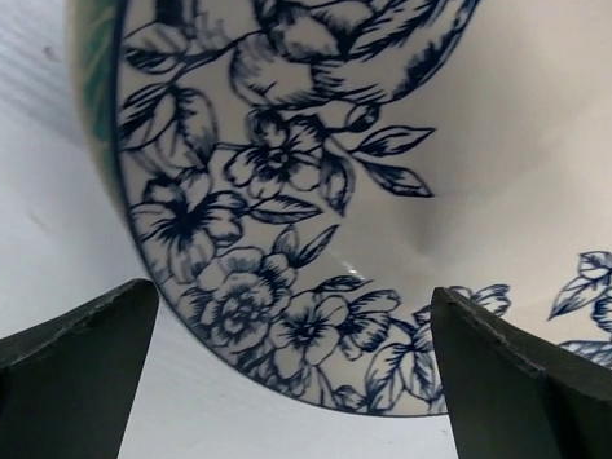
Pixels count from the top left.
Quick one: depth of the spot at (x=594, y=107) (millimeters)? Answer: Around 136 mm.
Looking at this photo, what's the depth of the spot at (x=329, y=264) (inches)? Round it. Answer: Depth: 6 in.
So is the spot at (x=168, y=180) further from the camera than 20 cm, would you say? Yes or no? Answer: No
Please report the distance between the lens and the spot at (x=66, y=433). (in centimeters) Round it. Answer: I'd say 10 cm.
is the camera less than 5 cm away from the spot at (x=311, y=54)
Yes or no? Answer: No
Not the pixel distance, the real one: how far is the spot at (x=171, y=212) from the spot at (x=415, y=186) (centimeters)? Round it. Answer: The distance is about 7 cm.
